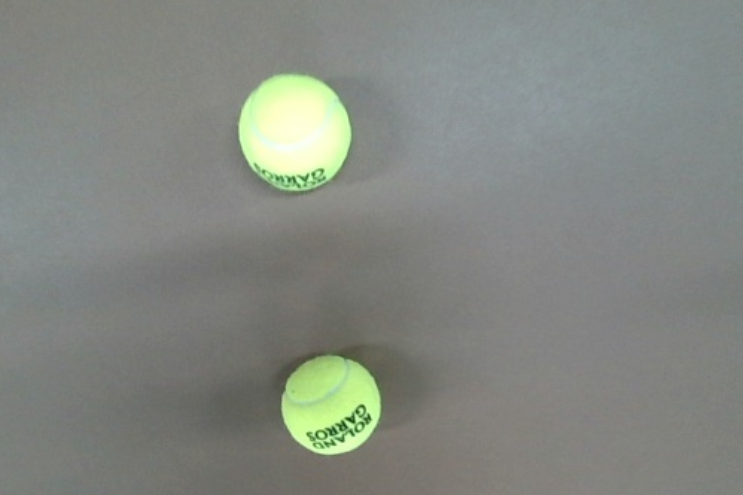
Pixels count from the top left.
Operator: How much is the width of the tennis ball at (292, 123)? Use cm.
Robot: 6.4 cm
